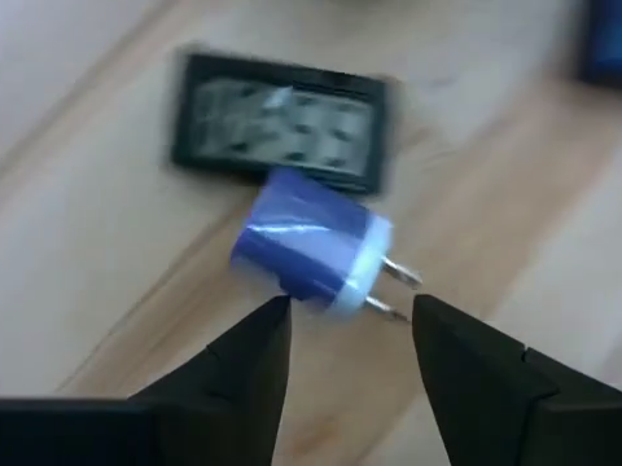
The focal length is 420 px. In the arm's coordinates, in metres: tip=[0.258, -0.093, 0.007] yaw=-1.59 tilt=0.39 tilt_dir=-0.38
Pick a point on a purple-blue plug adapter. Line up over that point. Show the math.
Purple-blue plug adapter: pixel (311, 251)
Where the gripper would land: (356, 311)
Error right in the image ≈ -0.012 m
Error up in the image ≈ 0.015 m
Image right, in the arm's axes = (cos(yaw), sin(yaw)) = (cos(-1.59), sin(-1.59)) = (-0.019, -1.000)
Image up, in the arm's axes = (-sin(yaw), cos(yaw)) = (1.000, -0.019)
Move = error right × image right + error up × image up = -0.012 × (-0.019, -1.000) + 0.015 × (1.000, -0.019) = (0.015, 0.012) m
Target = tip + move = (0.258, -0.093) + (0.015, 0.012) = (0.273, -0.081) m
Distance to move = √(0.015² + 0.012²) = 0.019 m
Lined up to begin with (within 0.02 m)? 0.019 < 0.02, so yes
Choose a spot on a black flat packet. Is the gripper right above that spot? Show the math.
Black flat packet: pixel (281, 123)
Where the gripper would land: (356, 311)
Error right in the image ≈ -0.018 m
Error up in the image ≈ 0.051 m
Image right, in the arm's axes = (cos(yaw), sin(yaw)) = (cos(-1.59), sin(-1.59)) = (-0.019, -1.000)
Image up, in the arm's axes = (-sin(yaw), cos(yaw)) = (1.000, -0.019)
Move = error right × image right + error up × image up = -0.018 × (-0.019, -1.000) + 0.051 × (1.000, -0.019) = (0.051, 0.017) m
Target = tip + move = (0.258, -0.093) + (0.051, 0.017) = (0.309, -0.076) m
Distance to move = √(0.051² + 0.017²) = 0.054 m
Lined up (within 0.02 m)? 0.054 ≥ 0.02, so no
